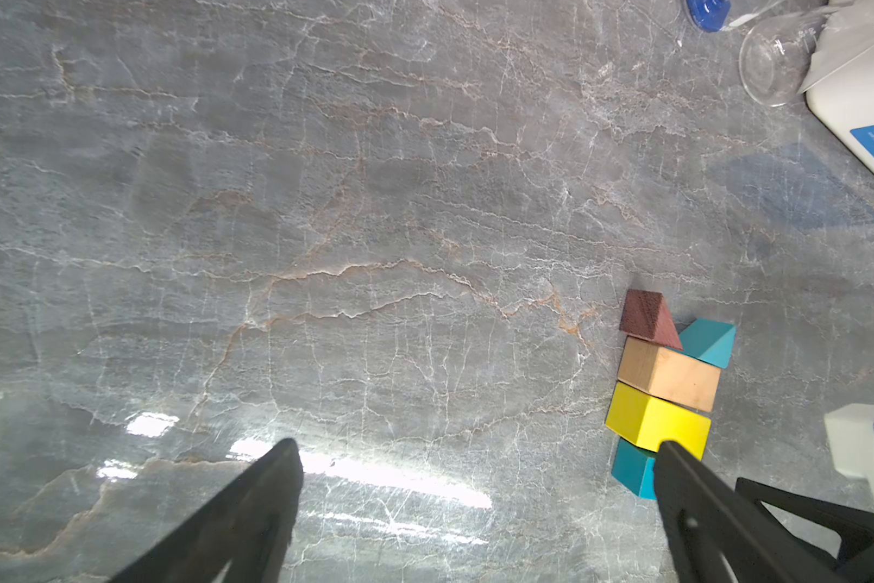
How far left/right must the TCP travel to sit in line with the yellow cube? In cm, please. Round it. right by 11 centimetres
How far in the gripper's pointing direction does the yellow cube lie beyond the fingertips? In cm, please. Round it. approximately 9 centimetres
